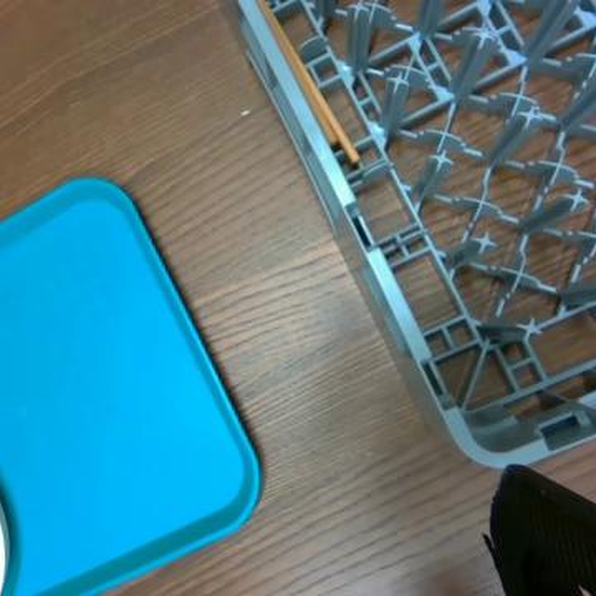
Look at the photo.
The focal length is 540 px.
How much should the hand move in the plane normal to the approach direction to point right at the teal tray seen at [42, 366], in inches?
left: 6.4, down: 6.7
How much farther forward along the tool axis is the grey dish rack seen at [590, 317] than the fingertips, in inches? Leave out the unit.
10.0
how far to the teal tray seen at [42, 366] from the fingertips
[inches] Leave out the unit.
15.4
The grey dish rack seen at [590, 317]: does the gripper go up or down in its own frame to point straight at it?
down
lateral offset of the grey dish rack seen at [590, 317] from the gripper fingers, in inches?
right: 9.4
